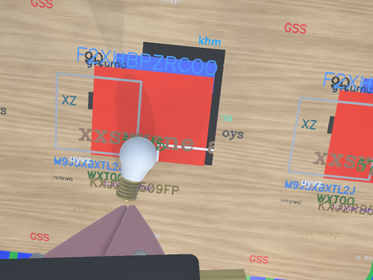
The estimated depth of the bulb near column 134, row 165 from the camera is 18.0 centimetres.
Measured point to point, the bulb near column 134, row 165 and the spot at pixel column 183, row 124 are 4.2 centimetres apart.
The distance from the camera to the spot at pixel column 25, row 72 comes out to 19.3 centimetres.
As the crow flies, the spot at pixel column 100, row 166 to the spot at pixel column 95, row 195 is 2.1 centimetres.
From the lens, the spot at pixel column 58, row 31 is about 18.8 centimetres away.
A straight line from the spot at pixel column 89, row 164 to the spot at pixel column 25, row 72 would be 7.1 centimetres long.
